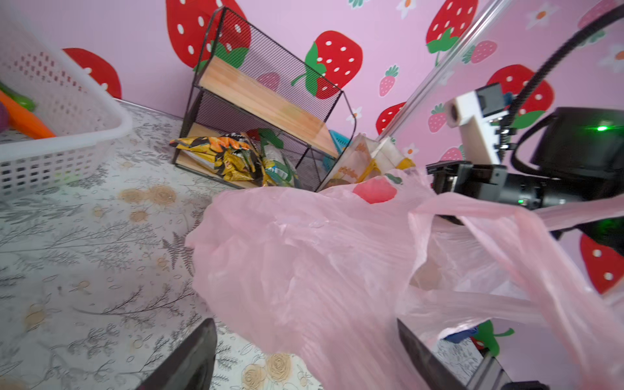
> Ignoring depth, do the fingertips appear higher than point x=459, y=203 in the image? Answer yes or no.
no
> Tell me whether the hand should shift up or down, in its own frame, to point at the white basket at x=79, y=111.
up
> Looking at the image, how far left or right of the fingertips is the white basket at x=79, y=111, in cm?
left by 30.8 centimetres
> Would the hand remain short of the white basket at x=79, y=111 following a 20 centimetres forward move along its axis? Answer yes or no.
yes
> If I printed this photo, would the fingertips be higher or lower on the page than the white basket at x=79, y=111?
lower
